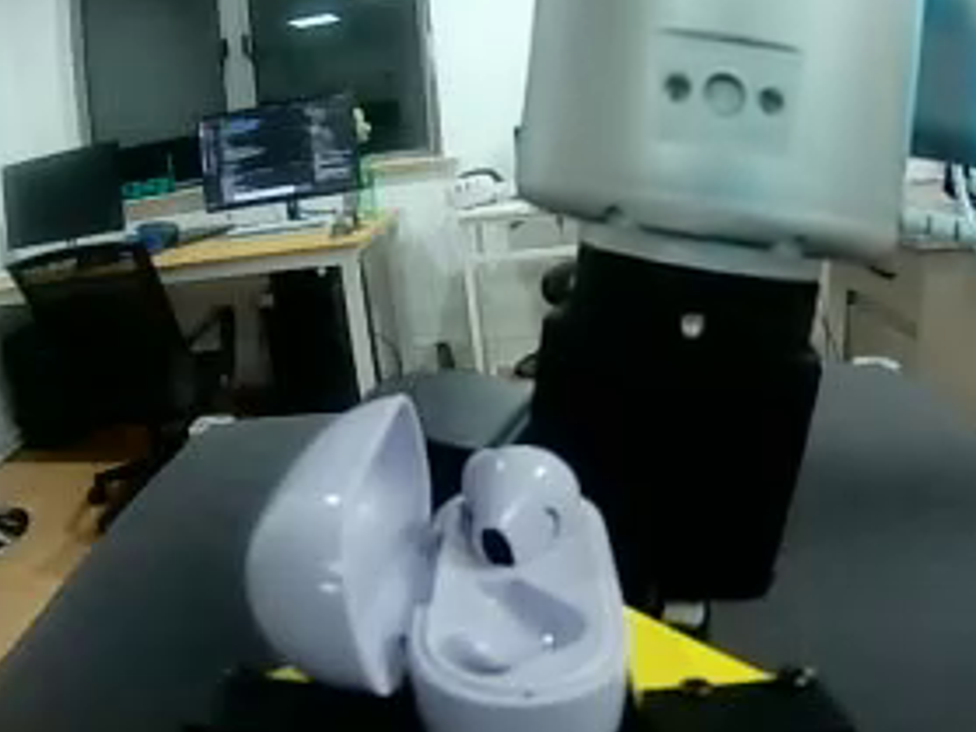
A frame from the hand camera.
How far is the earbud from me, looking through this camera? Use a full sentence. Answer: The earbud appears at a camera distance of 10 centimeters.
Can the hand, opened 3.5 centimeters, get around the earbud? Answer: Yes
